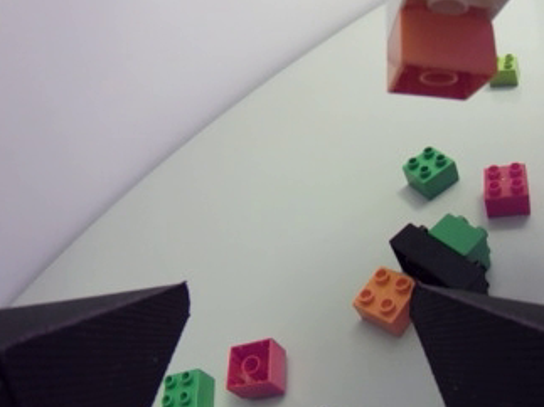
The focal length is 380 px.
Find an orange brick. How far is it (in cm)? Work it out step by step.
Position in the image: (379, 303)
Edge pixels: (375, 323), (400, 273)
Size in the image = sqrt((400 - 375)^2 + (323 - 273)^2) = 56 px
Actual size ≈ 3.2 cm
Distance from the camera = focal length * actual size / size in the image = 380 * 3.2 / 56 = 21.7 cm
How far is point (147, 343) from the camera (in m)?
0.082
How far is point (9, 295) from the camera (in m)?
0.543
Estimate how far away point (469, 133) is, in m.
0.314
